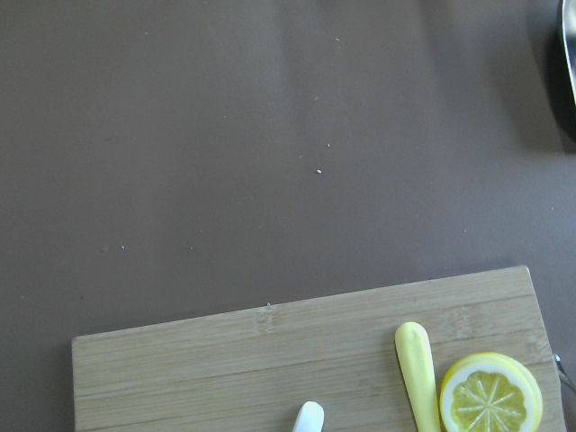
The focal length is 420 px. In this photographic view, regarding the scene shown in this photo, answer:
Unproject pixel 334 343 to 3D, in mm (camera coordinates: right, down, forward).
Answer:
(31, 87, 281)

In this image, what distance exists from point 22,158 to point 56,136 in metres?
0.03

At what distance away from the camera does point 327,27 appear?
0.35m

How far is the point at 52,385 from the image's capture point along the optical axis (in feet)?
1.00

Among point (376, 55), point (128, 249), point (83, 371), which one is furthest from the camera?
point (376, 55)

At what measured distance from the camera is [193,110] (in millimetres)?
344

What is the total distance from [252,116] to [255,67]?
0.04 m

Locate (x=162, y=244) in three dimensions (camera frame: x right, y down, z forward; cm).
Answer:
(-9.8, 2.3, 32.2)

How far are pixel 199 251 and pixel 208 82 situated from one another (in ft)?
0.47

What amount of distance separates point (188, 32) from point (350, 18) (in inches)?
5.50

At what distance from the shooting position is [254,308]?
29.3cm

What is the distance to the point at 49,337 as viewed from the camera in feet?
1.03

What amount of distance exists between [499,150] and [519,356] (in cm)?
15.0

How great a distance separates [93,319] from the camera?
31.3 centimetres

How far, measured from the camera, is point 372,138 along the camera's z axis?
0.33 meters

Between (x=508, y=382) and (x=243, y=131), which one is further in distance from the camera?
(x=243, y=131)

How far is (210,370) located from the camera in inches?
11.14

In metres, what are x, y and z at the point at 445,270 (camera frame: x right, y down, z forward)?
(0.114, 0.041, 0.303)

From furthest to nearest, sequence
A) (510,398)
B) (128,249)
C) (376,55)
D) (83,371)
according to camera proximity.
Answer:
(376,55) → (128,249) → (83,371) → (510,398)

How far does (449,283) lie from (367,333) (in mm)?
66

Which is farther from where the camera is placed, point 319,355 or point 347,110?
point 347,110

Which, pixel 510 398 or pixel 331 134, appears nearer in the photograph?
pixel 510 398

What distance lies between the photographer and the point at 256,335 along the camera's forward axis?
0.29 metres
